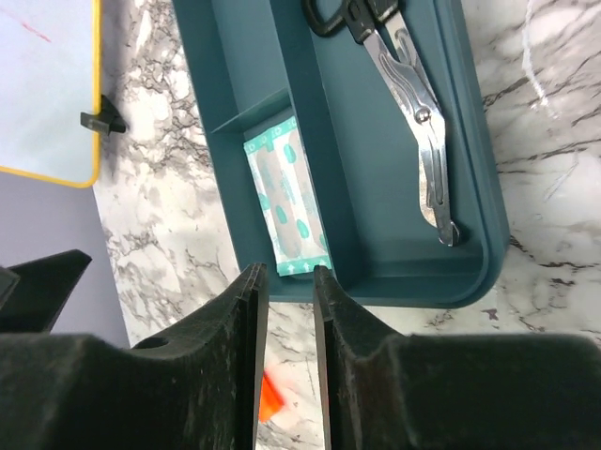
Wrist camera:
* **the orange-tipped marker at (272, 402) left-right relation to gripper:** Left.
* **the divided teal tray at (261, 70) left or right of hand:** Left.
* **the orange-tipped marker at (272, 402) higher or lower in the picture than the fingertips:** Lower.
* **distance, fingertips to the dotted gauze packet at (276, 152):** 10cm.
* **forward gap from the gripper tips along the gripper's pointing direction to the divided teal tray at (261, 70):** 13cm.
